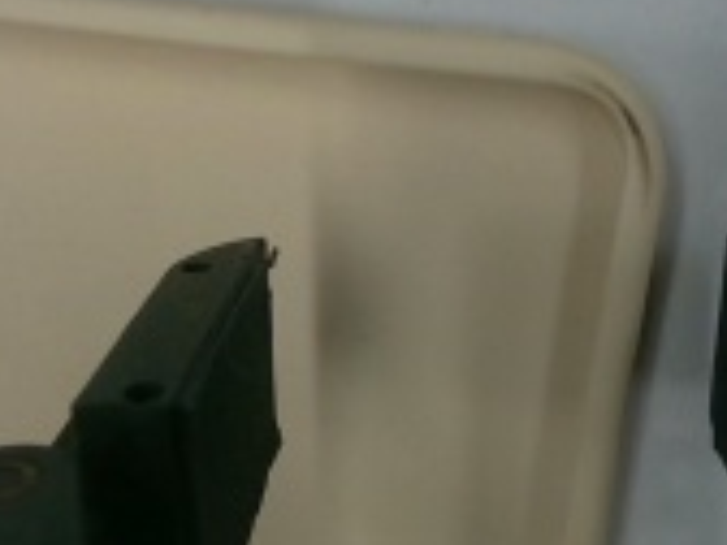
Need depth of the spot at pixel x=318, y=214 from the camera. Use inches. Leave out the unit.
4.7
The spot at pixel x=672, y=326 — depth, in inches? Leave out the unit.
4.5
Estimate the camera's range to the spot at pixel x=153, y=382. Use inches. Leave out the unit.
2.8
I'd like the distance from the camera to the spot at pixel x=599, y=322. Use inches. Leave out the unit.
4.5
